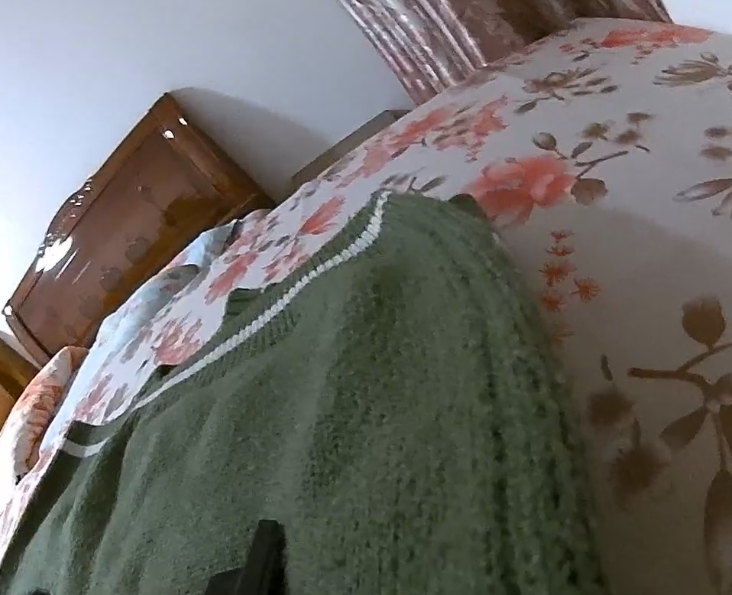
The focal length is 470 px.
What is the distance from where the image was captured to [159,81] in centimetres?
158.5

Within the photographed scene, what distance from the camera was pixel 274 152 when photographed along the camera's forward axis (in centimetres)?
178.0

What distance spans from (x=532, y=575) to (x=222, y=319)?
1.082ft

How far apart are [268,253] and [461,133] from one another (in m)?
0.197

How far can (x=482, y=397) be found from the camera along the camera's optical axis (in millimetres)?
102

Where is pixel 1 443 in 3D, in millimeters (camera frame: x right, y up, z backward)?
(-1193, -403, -1148)

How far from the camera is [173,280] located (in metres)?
1.292

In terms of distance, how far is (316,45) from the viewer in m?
1.554

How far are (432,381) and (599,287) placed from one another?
0.241 ft

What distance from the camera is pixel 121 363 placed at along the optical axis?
54.3cm

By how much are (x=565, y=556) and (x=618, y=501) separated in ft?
0.126

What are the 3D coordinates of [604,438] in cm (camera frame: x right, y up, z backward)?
(6.3, -3.3, -10.7)

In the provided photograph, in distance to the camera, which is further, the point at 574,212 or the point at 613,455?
the point at 574,212

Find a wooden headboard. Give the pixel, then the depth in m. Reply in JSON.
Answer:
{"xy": [139, 215], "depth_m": 1.774}

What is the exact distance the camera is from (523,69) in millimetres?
378

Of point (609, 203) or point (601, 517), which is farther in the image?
point (609, 203)

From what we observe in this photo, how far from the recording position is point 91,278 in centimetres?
189.1

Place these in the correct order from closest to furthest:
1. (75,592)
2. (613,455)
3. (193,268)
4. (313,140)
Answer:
(613,455)
(75,592)
(193,268)
(313,140)
